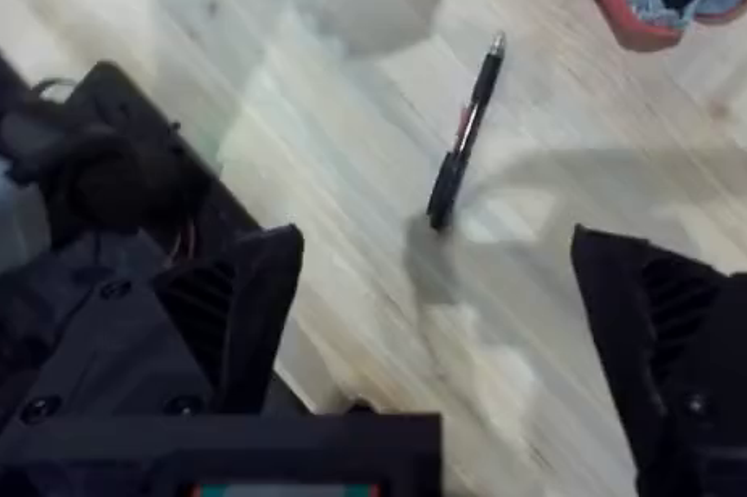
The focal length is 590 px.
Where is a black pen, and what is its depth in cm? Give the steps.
Position in the image: (465, 129)
Endpoints: (433, 227), (499, 33)
Apparent span = sqrt((499 - 433)^2 + (227 - 33)^2) = 205 px
Physical span ≈ 14.2 cm
Distance from the camera = focal length * physical span / apparent span = 590 * 14.2 / 205 = 40.9 cm
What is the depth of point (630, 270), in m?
0.158
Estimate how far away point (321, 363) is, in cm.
45.8
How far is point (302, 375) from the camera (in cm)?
46.2
